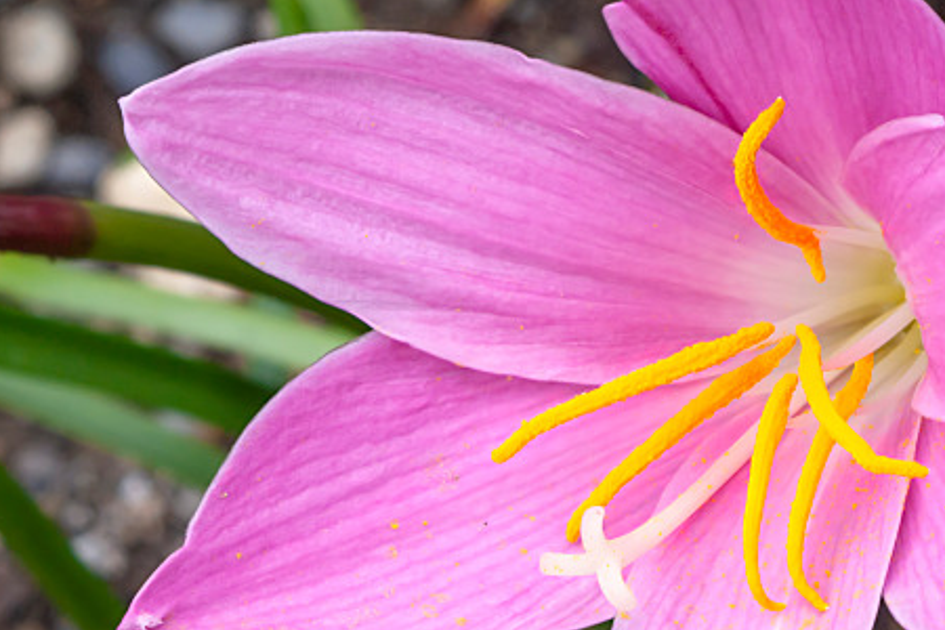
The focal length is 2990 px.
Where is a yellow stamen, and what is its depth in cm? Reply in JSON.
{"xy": [633, 387], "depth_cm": 17.5}
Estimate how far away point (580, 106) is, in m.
0.173
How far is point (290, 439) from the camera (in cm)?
17.5
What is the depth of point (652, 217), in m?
0.180
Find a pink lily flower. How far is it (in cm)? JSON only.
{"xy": [675, 368], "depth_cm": 17.6}
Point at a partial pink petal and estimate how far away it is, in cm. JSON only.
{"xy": [467, 196], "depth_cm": 17.5}
